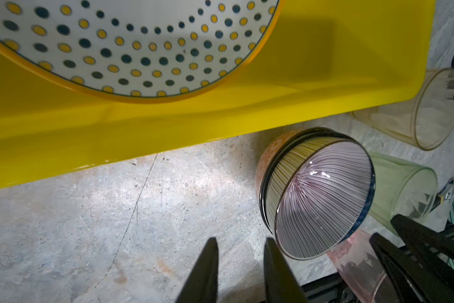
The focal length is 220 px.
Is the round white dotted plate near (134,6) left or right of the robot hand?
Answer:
Left.
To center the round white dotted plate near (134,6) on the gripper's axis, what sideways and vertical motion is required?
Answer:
Left: 7.1 cm, up: 8.5 cm.
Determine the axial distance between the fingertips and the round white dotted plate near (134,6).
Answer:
10.9 cm.
